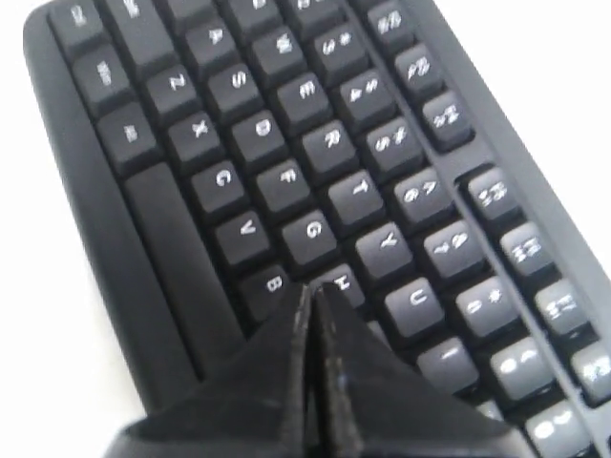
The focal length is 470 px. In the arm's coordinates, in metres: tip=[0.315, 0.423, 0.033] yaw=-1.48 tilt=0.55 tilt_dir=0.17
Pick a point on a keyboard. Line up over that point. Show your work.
Keyboard: pixel (251, 147)
Spot straight below the gripper: (311, 335)
Gap right in the image ≈ -0.021 m
Gap up in the image ≈ 0.059 m
Image right, in the arm's axes = (cos(yaw), sin(yaw)) = (cos(-1.48), sin(-1.48)) = (0.091, -0.996)
Image up, in the arm's axes = (-sin(yaw), cos(yaw)) = (0.996, 0.091)
Move = gap right · image right + gap up · image up = -0.021 · (0.091, -0.996) + 0.059 · (0.996, 0.091) = (0.057, 0.026) m
Goal = tip + move = (0.315, 0.423) + (0.057, 0.026) = (0.372, 0.449) m
Length of the move = √(0.057² + 0.026²) = 0.063 m
Lined up before the move (within 0.02 m)? 0.063 ≥ 0.02, so no
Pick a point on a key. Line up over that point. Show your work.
Key: pixel (126, 134)
Spot straight below the gripper: (311, 335)
Gap right in the image ≈ -0.063 m
Gap up in the image ≈ 0.065 m
Image right, in the arm's axes = (cos(yaw), sin(yaw)) = (cos(-1.48), sin(-1.48)) = (0.091, -0.996)
Image up, in the arm's axes = (-sin(yaw), cos(yaw)) = (0.996, 0.091)
Move = gap right · image right + gap up · image up = -0.063 · (0.091, -0.996) + 0.065 · (0.996, 0.091) = (0.059, 0.069) m
Goal = tip + move = (0.315, 0.423) + (0.059, 0.069) = (0.374, 0.492) m
Length of the move = √(0.059² + 0.069²) = 0.091 m
Lined up before the move (within 0.02 m)? 0.091 ≥ 0.02, so no
